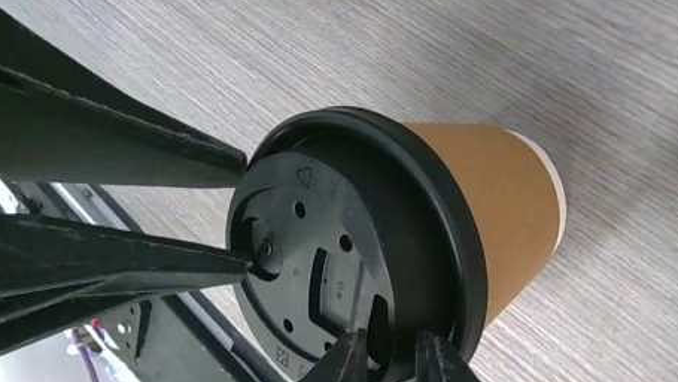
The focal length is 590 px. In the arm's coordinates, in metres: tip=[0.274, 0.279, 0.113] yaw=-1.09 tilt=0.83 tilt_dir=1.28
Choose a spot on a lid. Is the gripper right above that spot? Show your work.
Lid: at (350, 242)
Where the gripper would land: (393, 349)
Gap right in the image ≈ -0.015 m
Gap up in the image ≈ 0.026 m
Image right, in the arm's axes = (cos(yaw), sin(yaw)) = (cos(-1.09), sin(-1.09)) = (0.462, -0.887)
Image up, in the arm's axes = (-sin(yaw), cos(yaw)) = (0.887, 0.462)
Move = gap right * image right + gap up * image up = -0.015 * (0.462, -0.887) + 0.026 * (0.887, 0.462) = (0.016, 0.025) m
New position = tip + move = (0.274, 0.279) + (0.016, 0.025) = (0.290, 0.304) m
Length of the move = sqrt(0.016^2 + 0.025^2) = 0.030 m
Lined up (within 0.02 m)? 0.030 >= 0.02, so no
